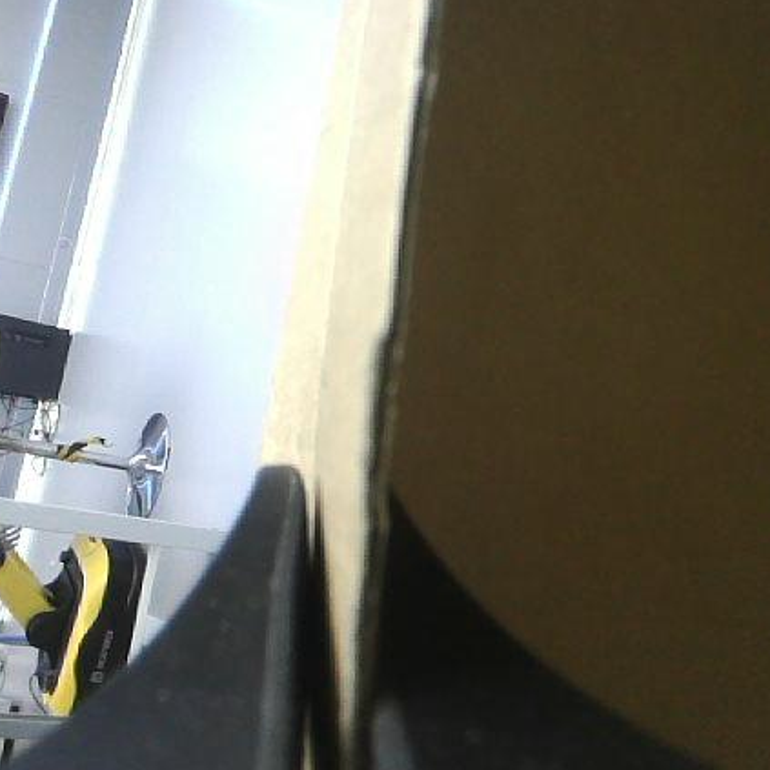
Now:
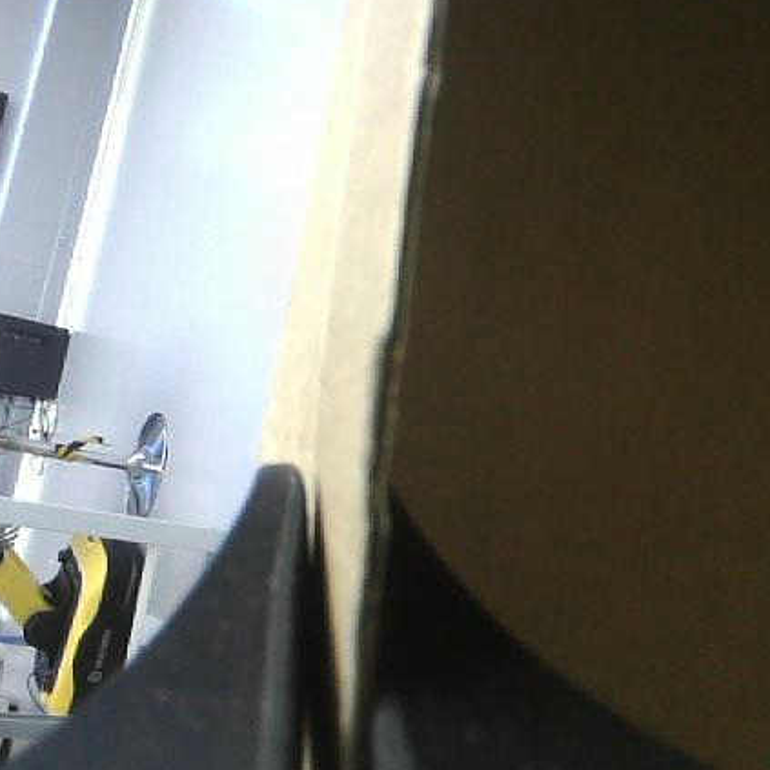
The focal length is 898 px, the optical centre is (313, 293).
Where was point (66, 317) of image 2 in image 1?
[67, 318]
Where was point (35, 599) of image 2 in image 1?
[37, 600]
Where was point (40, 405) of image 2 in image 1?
[42, 405]
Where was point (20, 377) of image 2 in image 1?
[22, 378]
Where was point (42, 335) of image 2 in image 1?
[44, 336]
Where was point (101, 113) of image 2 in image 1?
[101, 114]
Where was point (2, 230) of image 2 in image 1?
[3, 231]
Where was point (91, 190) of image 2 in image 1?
[92, 191]
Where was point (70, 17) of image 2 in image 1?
[70, 18]
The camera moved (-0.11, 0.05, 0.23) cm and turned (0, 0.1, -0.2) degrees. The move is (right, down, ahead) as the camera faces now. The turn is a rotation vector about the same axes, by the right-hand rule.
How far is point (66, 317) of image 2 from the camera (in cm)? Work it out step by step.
Same point in image 1: (67, 318)
Lens distortion: small
Corrected for the turn = (67, 318) rotated by (0, -0.1, 0.2) degrees = (65, 317)
Shift in x = 65 − 66 = -1 px, too small to triangulate
Depth by eye ≈ 421.6 cm
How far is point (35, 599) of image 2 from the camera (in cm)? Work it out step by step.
Same point in image 1: (37, 600)
Lens distortion: small
Corrected for the turn = (37, 600) rotated by (0, -0.1, 0.2) degrees = (34, 599)
Shift in x = 34 − 35 = -1 px, too small to triangulate
Depth by eye ≈ 277.6 cm
